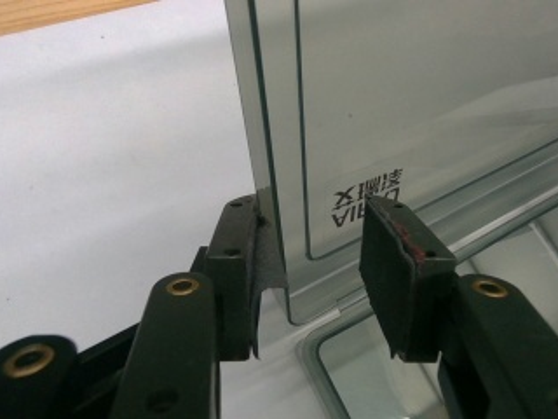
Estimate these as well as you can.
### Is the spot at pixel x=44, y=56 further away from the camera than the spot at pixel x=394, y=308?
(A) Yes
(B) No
A

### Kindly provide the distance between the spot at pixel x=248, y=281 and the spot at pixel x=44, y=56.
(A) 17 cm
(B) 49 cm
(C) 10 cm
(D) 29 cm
A

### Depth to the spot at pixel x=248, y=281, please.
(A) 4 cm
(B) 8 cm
B

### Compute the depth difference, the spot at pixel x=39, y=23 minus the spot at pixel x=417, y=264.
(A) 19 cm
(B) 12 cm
B

